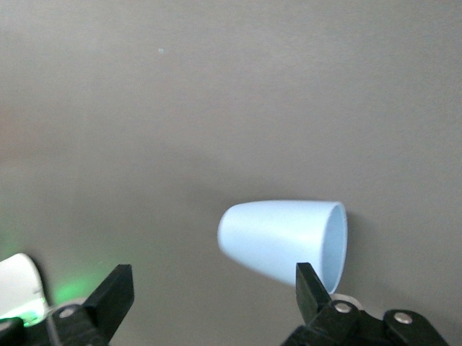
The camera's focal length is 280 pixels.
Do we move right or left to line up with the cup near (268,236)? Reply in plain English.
Going by the photo, right.
